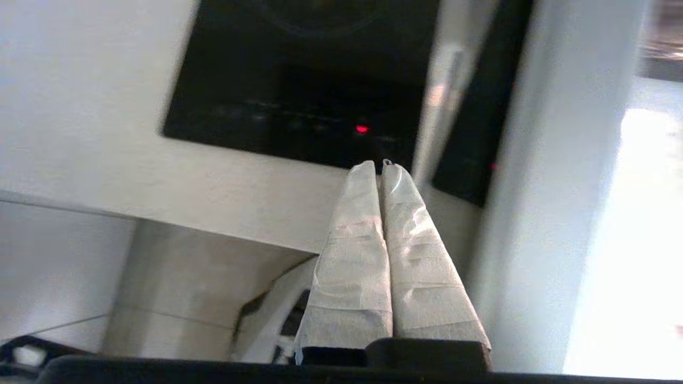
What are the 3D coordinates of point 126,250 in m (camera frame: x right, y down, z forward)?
(-0.815, 0.225, 1.291)

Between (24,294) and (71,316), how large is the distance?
0.212 metres

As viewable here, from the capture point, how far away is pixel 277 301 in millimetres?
1011

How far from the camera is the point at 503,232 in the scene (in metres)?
0.364

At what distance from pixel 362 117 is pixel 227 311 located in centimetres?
113.7

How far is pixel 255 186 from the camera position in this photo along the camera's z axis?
15.72 inches

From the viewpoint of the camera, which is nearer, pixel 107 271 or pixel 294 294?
pixel 294 294

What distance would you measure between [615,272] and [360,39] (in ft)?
1.269

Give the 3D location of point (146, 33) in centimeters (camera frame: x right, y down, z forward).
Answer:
(-25.6, -20.7, 44.7)

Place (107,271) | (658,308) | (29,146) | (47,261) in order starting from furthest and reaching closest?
(107,271) > (47,261) > (29,146) > (658,308)

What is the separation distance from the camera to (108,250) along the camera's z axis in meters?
1.197

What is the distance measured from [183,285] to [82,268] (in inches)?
13.24

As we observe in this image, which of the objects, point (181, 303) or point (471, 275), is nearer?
point (471, 275)

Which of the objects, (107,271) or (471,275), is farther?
(107,271)

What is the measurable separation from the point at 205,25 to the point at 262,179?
0.721 ft

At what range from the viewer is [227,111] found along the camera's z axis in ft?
1.367

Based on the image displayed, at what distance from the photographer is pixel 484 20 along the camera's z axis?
40.5 cm

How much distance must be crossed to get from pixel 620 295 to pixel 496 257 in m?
0.138

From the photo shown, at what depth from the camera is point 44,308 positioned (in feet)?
3.240

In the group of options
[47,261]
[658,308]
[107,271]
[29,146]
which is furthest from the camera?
[107,271]

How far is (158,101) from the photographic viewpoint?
1.405 ft

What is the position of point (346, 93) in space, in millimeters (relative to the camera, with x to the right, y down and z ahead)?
(5, -117, 407)

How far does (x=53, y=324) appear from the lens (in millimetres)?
1032
